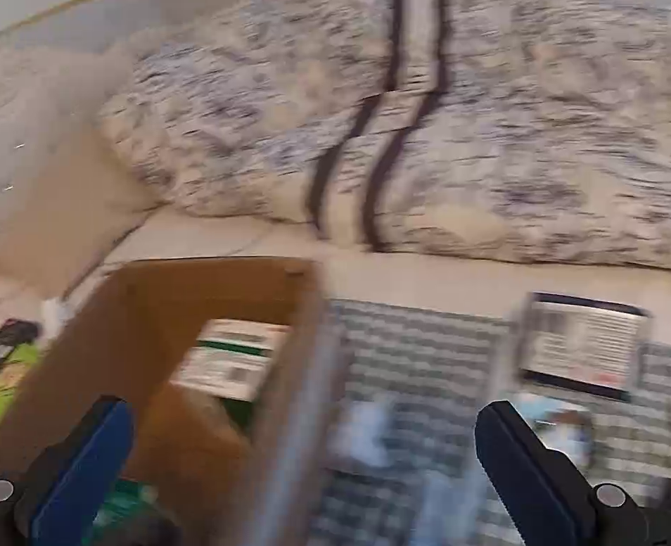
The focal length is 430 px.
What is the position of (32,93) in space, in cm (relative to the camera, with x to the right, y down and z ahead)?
(-88.0, -53.7, 96.4)

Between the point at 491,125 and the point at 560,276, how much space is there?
29.4 cm

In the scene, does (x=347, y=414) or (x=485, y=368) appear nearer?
(x=347, y=414)

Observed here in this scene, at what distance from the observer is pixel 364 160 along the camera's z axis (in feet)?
2.020

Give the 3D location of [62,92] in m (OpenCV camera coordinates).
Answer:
(-0.818, -0.556, 1.046)

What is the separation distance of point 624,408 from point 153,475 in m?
0.439

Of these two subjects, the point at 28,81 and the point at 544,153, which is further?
the point at 28,81

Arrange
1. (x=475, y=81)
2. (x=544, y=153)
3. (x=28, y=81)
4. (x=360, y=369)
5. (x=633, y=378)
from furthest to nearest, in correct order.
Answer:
1. (x=28, y=81)
2. (x=475, y=81)
3. (x=544, y=153)
4. (x=360, y=369)
5. (x=633, y=378)

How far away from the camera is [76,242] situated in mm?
738

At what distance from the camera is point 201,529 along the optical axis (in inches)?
12.19

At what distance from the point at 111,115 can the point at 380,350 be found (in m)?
0.765

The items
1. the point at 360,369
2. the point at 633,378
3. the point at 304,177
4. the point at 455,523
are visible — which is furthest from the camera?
the point at 304,177

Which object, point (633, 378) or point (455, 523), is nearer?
point (455, 523)

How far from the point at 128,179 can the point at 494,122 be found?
721mm

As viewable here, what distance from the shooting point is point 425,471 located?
321mm

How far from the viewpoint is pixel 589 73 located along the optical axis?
582 millimetres

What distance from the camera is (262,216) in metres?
0.700

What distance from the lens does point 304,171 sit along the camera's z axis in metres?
0.623

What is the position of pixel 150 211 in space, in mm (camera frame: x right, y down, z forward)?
(-392, -133, 862)

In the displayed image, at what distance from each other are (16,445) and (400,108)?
2.306 feet

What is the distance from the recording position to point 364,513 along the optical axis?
0.990ft

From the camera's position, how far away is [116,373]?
1.258 ft

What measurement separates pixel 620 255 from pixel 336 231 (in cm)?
37.8
